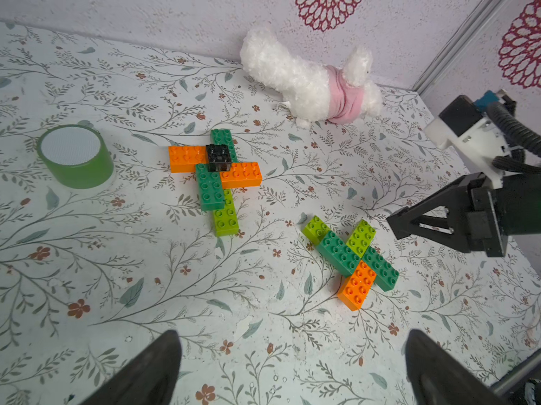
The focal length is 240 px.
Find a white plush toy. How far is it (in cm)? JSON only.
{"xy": [311, 91], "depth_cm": 44.9}
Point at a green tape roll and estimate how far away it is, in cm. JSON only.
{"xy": [74, 156], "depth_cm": 26.8}
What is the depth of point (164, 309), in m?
0.280
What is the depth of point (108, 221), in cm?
30.3
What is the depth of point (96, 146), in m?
0.282
